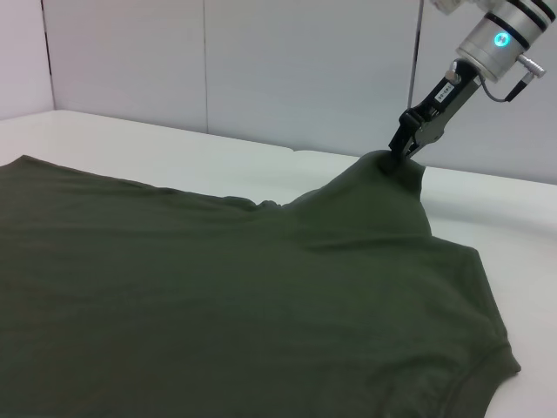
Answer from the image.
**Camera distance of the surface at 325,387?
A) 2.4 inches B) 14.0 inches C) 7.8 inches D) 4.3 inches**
B

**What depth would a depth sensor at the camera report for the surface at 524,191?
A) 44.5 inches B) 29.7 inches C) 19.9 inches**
B

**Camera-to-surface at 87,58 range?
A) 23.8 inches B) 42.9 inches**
B

